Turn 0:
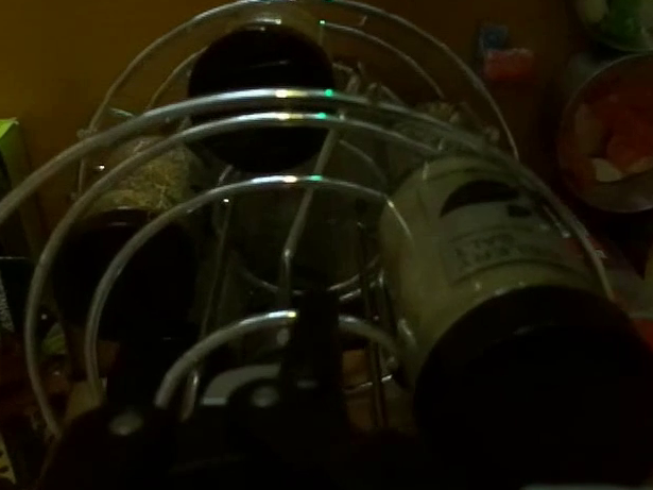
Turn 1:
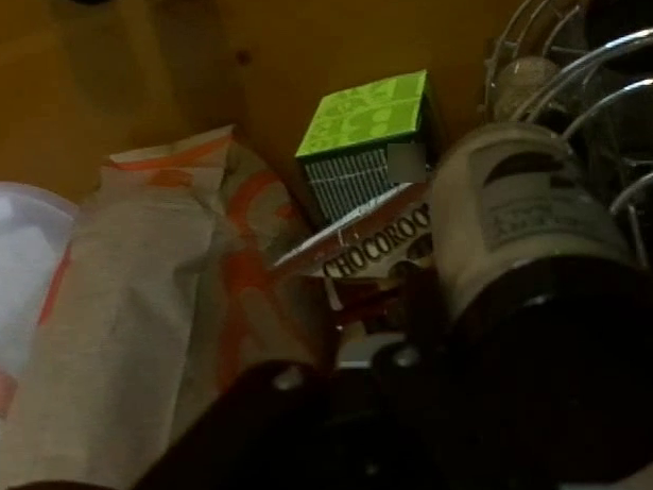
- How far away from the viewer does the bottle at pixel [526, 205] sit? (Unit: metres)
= 0.163
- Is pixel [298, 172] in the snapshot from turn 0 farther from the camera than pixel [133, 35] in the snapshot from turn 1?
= No.
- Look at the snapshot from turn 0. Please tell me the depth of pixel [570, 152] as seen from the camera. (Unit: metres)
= 0.348
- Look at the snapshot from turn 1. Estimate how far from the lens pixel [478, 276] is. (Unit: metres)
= 0.150
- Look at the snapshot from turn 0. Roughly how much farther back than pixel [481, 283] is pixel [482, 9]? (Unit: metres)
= 0.185
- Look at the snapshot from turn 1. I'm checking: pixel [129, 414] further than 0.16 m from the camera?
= Yes.
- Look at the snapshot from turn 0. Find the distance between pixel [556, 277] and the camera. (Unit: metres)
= 0.140
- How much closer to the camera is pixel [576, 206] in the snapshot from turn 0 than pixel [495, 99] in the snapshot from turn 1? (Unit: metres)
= 0.058
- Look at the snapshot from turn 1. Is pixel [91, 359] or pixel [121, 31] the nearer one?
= pixel [91, 359]
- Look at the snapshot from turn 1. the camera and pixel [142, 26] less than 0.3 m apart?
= No.
